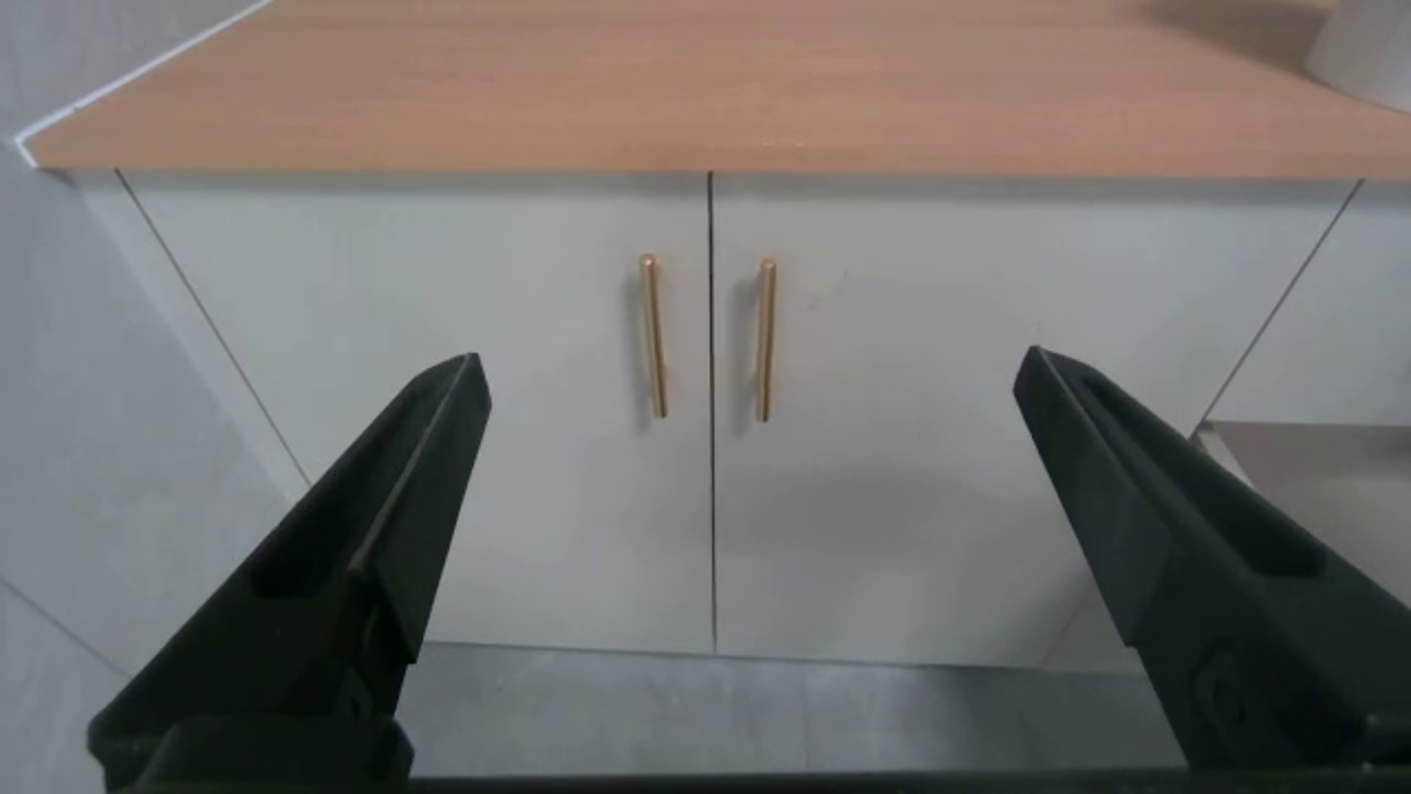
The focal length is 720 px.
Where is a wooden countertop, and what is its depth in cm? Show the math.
Location: (730, 80)
Edge pixels: (117, 90), (1326, 90)
Size in the image = 1326 - 117 = 1209 px
True size ≈ 90.0 cm
Distance = focal length · true size / size in the image = 720 · 90.0 / 1209 = 53.6 cm
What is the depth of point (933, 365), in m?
0.58
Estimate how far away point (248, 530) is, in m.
0.69
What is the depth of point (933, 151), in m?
0.44
